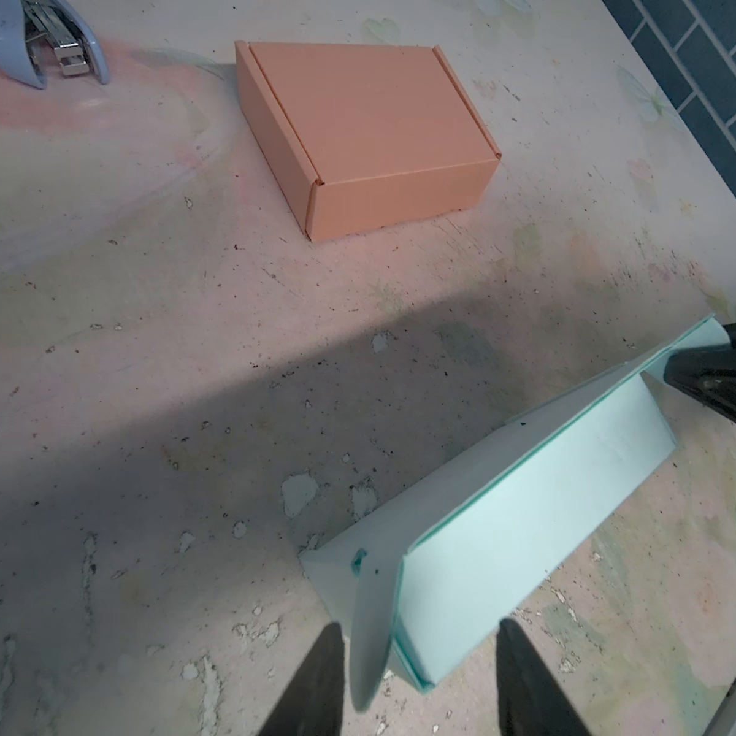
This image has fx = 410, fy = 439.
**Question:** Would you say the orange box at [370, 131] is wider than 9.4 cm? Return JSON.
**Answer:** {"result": true}

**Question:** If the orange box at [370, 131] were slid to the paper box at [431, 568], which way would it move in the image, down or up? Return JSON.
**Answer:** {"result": "down"}

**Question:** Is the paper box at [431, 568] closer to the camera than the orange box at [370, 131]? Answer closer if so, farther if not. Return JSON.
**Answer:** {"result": "closer"}

